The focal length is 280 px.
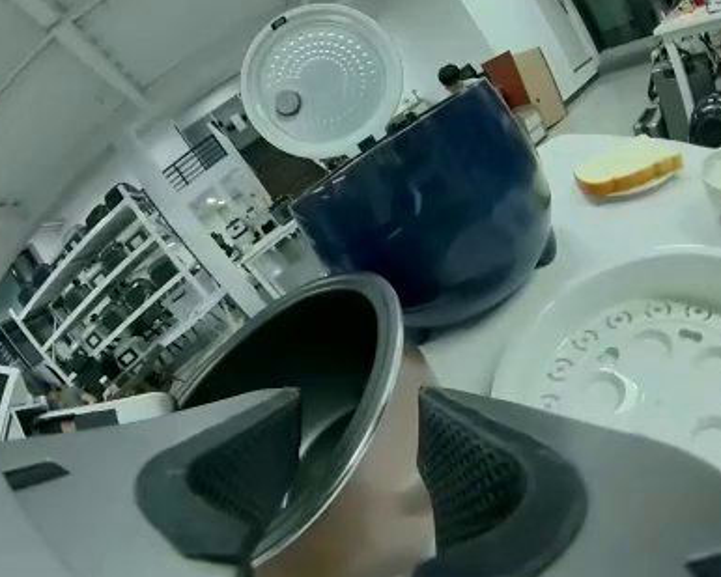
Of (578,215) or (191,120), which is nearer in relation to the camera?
(578,215)

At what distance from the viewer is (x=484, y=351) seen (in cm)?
26.9

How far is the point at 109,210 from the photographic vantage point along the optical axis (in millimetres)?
2063

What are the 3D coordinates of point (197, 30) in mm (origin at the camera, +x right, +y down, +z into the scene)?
(-1596, -2429, 1801)

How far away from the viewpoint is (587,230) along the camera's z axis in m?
0.282

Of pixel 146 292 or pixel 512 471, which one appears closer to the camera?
pixel 512 471

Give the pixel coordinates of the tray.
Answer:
[662,376]

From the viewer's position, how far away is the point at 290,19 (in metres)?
0.332

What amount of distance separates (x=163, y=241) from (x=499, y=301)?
2.751 meters

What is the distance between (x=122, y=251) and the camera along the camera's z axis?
2247mm

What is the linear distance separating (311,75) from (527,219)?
1.314ft

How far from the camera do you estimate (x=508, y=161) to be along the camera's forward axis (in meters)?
0.214

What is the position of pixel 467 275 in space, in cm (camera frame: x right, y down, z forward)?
(9.6, -1.0, 24.3)

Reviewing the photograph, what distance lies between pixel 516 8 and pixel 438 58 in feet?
3.825

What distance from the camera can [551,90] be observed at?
2.362 meters

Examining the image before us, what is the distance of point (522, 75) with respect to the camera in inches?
86.18

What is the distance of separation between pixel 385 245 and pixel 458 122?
118 millimetres

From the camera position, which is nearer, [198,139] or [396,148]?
[396,148]
